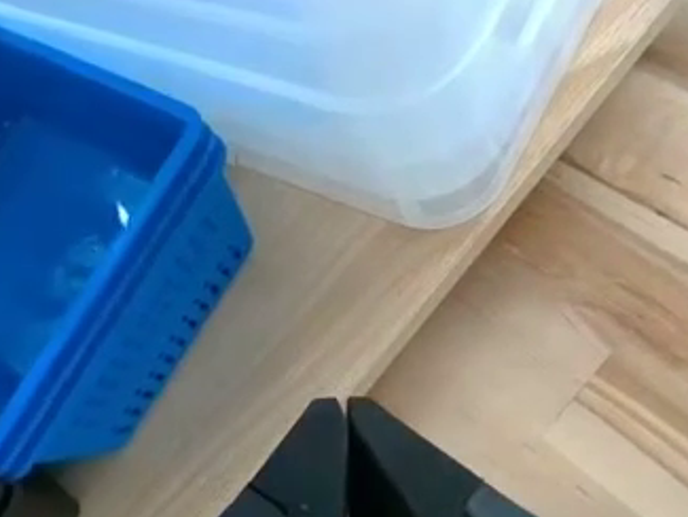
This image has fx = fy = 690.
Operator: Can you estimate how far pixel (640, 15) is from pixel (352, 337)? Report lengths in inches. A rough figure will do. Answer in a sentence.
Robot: Measured point to point, pixel (352, 337) and pixel (640, 15) are 6 in apart.
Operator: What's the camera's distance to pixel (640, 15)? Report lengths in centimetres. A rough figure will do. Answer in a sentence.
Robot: Pixel (640, 15) appears at a camera distance of 24 cm.
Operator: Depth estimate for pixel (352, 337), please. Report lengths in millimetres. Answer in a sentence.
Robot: The camera is separated from pixel (352, 337) by 227 mm.
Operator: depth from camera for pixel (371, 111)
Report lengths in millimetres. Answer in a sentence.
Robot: Pixel (371, 111) is at a depth of 181 mm.
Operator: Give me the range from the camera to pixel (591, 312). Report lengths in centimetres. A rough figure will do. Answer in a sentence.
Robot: The range from the camera to pixel (591, 312) is 25 cm.
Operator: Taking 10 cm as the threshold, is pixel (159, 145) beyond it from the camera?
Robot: yes
